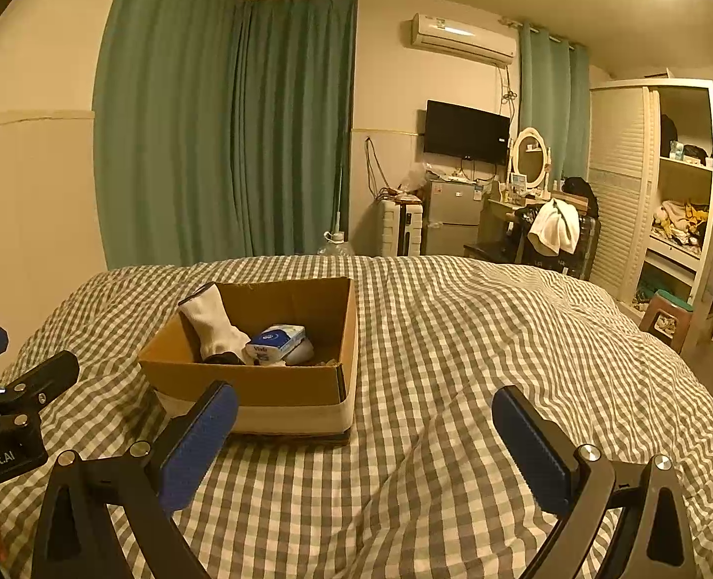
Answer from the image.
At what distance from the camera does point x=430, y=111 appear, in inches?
81.1 in

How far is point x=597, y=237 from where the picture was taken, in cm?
204.5 cm

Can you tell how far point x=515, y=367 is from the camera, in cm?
31.1 cm

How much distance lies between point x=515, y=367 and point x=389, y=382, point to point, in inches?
6.2 in

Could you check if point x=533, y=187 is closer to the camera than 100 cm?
nope

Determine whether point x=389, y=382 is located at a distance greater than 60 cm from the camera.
nope

